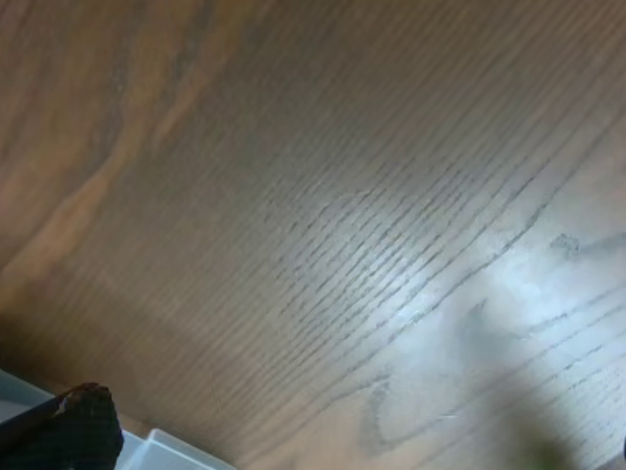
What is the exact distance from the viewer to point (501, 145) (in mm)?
245

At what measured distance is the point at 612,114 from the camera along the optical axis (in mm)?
237

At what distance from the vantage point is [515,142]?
0.244 metres

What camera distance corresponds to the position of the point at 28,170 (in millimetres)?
258

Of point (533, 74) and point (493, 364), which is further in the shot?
point (493, 364)

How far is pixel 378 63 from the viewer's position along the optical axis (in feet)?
0.761

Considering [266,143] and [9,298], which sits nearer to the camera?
[266,143]

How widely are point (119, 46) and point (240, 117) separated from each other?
0.187 feet

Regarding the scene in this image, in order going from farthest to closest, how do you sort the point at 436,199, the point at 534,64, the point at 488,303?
1. the point at 488,303
2. the point at 436,199
3. the point at 534,64

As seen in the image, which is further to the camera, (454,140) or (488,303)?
(488,303)

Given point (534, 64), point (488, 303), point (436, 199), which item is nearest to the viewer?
point (534, 64)

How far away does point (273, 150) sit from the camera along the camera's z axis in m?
0.250

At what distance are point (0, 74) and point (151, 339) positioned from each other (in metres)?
0.145

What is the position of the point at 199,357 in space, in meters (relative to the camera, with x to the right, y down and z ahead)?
(-0.062, 0.068, 0.302)

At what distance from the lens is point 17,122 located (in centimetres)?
24.9

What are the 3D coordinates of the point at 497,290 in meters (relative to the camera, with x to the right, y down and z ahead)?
(0.099, 0.030, 0.279)

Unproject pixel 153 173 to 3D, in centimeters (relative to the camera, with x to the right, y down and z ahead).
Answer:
(-7.4, -2.9, 25.7)

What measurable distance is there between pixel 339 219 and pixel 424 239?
4.5 centimetres

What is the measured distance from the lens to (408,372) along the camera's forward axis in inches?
11.96

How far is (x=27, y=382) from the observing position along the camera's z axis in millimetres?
312

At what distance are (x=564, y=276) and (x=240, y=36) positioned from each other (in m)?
0.201

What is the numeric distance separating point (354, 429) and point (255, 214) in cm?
15.1

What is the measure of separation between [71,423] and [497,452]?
1.019ft
